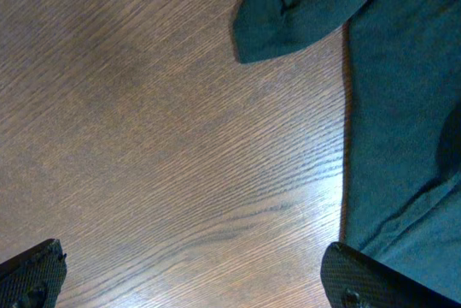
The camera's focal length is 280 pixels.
How much farther forward along the gripper's pointing direction is the dark garment seen at (406, 228) than the fingertips in mm? Format: JSON Answer: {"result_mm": 101}
